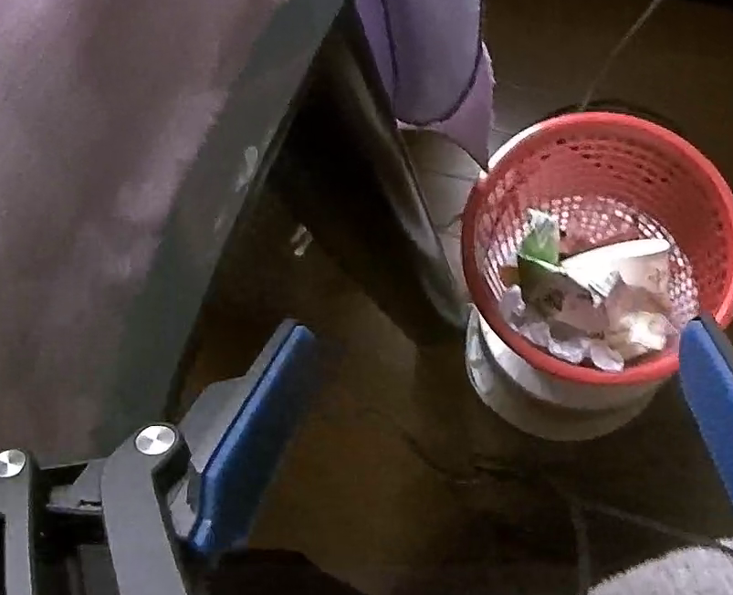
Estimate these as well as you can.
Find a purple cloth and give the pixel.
(39,32)
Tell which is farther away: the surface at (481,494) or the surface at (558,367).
the surface at (481,494)
